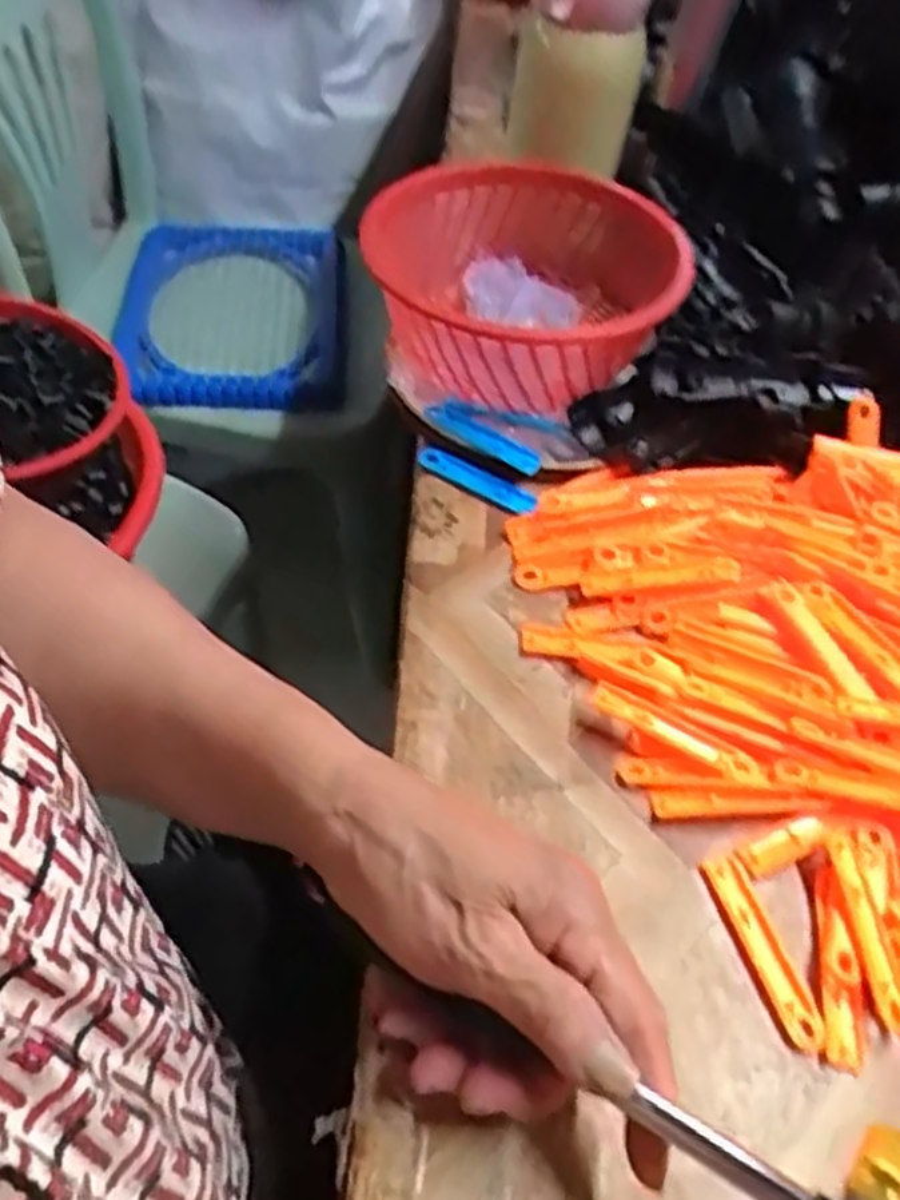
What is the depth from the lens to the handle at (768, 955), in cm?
37.3
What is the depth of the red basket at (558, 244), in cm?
56.8
